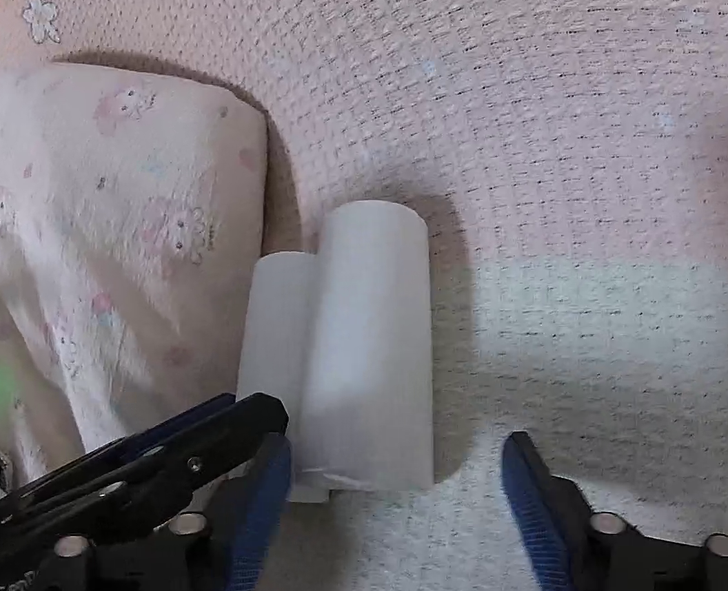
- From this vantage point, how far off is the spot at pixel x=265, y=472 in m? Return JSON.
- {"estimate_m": 0.095}
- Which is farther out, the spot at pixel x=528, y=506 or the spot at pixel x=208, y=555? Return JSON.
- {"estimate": "spot at pixel x=528, y=506"}
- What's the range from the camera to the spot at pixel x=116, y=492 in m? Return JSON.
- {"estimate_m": 0.092}
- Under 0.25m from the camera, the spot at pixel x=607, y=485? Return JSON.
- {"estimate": true}
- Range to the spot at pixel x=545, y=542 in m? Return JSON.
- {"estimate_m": 0.073}
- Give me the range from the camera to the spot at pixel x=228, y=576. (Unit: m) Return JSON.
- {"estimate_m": 0.060}
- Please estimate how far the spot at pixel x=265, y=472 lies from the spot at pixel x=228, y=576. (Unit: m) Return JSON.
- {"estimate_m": 0.036}
